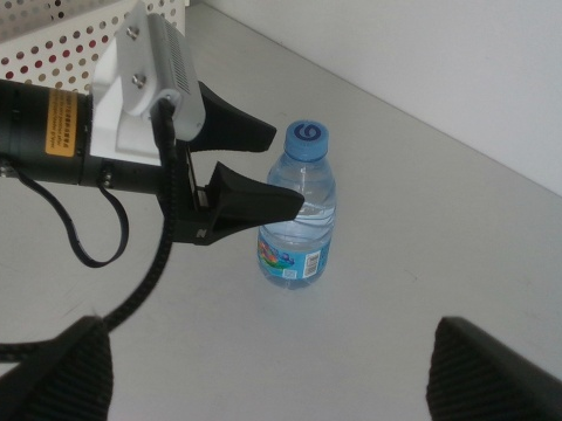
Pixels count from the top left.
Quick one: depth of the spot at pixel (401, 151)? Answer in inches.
25.3 in
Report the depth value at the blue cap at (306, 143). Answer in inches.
14.7 in
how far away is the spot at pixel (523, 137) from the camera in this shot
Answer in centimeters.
60.7 cm
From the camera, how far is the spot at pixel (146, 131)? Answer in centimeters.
27.8 cm
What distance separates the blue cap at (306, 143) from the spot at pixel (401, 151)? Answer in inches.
11.7 in
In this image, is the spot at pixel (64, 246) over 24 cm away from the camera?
Yes
